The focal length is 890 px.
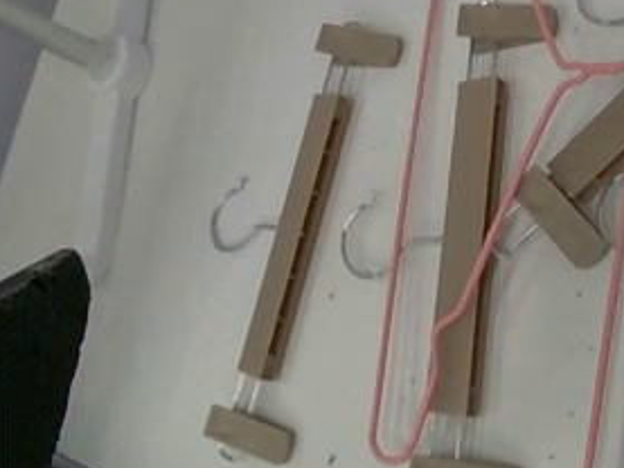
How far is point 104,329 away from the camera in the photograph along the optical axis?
2.312ft

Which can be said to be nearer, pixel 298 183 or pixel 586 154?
pixel 586 154

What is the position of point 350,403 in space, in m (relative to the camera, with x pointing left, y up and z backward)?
(-0.023, -0.098, -0.526)

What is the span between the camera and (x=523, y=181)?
457 millimetres

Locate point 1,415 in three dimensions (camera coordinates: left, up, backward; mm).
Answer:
(40, -23, -120)

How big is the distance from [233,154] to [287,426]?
204 mm

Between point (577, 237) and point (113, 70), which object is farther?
point (113, 70)

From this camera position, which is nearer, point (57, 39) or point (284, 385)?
point (284, 385)

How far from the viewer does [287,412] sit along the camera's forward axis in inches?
21.94

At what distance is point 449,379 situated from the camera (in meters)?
0.470

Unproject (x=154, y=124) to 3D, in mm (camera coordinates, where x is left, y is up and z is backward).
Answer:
(128, 90, -726)

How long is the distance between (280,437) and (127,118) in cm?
32.2

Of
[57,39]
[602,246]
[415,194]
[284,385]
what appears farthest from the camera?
[57,39]

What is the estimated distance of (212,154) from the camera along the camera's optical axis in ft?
2.184

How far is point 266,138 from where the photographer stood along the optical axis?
629mm

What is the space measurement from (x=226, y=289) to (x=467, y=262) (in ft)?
0.668

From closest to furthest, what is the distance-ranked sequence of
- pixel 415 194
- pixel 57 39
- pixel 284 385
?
1. pixel 415 194
2. pixel 284 385
3. pixel 57 39

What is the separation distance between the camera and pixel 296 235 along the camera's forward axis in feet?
1.860

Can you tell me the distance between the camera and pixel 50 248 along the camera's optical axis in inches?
30.75

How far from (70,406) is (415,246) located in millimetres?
334

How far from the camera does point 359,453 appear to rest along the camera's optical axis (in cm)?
51.4

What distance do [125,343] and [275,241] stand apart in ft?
0.563

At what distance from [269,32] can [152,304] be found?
0.220 m
